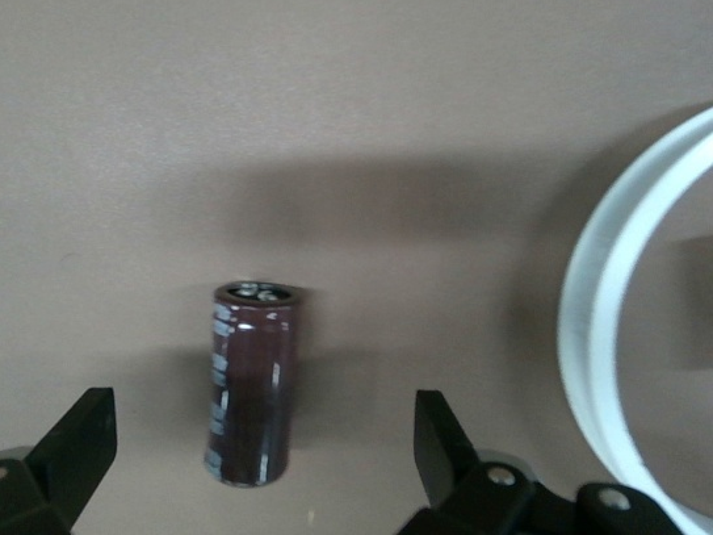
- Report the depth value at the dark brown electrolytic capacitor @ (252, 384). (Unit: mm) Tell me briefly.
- 167 mm or so.
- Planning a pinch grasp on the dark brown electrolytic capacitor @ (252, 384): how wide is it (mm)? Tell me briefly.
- Roughly 29 mm.
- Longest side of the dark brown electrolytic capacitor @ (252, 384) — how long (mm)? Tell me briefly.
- Approximately 68 mm.
